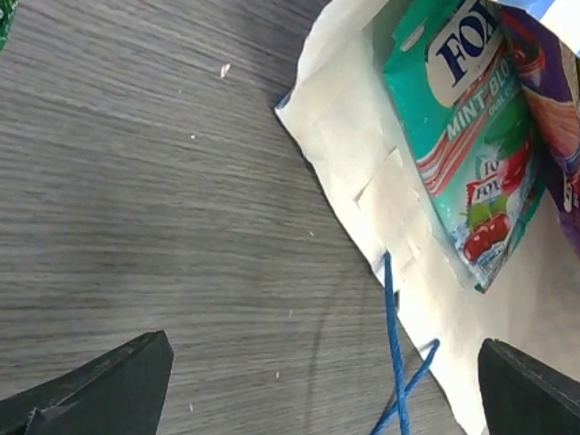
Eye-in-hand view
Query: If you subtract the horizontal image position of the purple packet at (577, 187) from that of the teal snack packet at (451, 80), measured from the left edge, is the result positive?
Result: no
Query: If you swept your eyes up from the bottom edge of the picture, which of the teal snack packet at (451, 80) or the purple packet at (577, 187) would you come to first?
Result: the purple packet
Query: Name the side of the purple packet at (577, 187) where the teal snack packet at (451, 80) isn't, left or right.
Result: right
